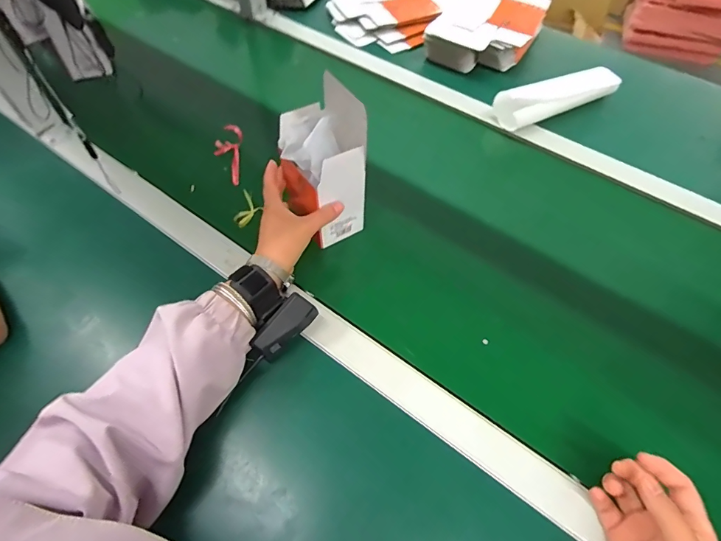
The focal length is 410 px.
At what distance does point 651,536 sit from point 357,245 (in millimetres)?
386

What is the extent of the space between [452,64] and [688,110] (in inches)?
15.47

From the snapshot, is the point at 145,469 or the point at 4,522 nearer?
the point at 4,522

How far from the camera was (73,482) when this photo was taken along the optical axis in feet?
0.879

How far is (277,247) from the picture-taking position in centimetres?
44.2

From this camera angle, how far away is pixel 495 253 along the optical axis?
0.493 m

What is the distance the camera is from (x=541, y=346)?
18.27 inches

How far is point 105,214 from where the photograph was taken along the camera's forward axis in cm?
53.0

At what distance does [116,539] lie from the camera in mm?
226

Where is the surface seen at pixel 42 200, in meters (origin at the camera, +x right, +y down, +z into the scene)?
(-0.415, -0.092, 0.540)

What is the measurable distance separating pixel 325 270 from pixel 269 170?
0.451ft

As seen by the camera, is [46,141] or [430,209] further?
[46,141]

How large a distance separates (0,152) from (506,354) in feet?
2.468

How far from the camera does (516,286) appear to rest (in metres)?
0.484

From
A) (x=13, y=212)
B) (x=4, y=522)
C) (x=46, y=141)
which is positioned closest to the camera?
(x=4, y=522)

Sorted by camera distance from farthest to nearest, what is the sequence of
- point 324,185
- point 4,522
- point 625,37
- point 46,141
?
point 625,37
point 46,141
point 324,185
point 4,522

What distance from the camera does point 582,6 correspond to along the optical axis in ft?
4.903

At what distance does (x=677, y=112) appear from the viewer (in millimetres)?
680

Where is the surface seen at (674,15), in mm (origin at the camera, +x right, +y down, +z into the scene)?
(1448, -1175, 1910)

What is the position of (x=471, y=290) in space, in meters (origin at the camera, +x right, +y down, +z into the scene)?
(0.134, 0.024, 0.499)

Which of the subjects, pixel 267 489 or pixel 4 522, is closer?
pixel 4 522

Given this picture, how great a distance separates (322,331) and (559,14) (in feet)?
5.430

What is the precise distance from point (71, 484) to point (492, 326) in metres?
0.412
